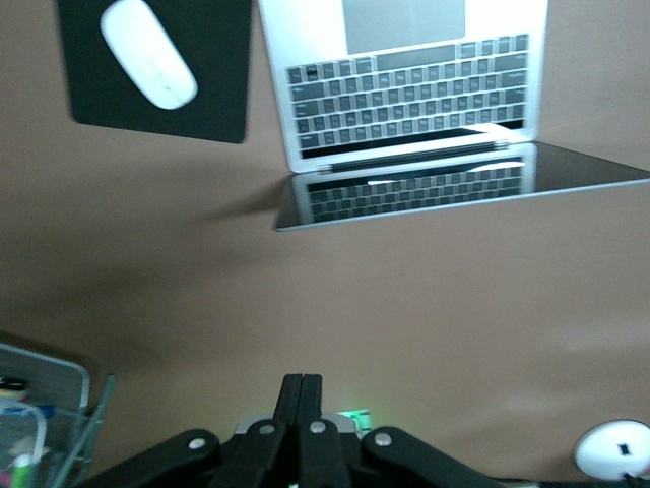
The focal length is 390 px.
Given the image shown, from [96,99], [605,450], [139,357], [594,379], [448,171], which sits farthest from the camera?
[605,450]

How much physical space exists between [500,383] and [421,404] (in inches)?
5.21

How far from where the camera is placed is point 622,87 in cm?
46.3

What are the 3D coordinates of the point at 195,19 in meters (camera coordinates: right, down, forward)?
(-0.144, -0.247, 0.422)

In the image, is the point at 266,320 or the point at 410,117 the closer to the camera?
the point at 410,117

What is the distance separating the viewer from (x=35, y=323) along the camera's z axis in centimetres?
57.4

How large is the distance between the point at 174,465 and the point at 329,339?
0.508 meters

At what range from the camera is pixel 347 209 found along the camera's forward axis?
33.8 cm

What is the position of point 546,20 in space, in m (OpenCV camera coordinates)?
(0.242, -0.252, 0.432)

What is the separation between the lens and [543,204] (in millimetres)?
521

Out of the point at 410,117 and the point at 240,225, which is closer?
the point at 410,117

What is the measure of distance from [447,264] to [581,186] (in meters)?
0.267

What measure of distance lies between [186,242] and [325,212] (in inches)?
10.70

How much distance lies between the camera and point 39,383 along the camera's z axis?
57.2 cm

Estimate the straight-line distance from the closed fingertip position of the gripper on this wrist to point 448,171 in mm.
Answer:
322

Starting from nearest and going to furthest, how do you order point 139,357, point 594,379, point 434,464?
point 434,464 → point 139,357 → point 594,379

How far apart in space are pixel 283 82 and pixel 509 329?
0.480 meters

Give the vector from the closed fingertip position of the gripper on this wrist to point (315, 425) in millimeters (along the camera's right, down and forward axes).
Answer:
(6, -9, -47)

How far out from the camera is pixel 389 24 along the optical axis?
1.393 ft

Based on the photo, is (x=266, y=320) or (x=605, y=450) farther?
(x=605, y=450)

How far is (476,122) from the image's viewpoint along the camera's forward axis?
470 mm

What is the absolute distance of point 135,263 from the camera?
54.0 cm

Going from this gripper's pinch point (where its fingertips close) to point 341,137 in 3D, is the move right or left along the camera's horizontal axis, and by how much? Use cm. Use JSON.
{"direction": "right", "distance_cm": 2.7}

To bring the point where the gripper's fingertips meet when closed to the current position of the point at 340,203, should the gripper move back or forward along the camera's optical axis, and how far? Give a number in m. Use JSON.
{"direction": "forward", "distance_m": 0.193}

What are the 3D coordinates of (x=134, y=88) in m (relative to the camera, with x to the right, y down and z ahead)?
(-0.222, -0.183, 0.448)

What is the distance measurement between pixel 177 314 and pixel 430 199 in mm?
414

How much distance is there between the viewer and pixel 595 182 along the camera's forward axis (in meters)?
0.303
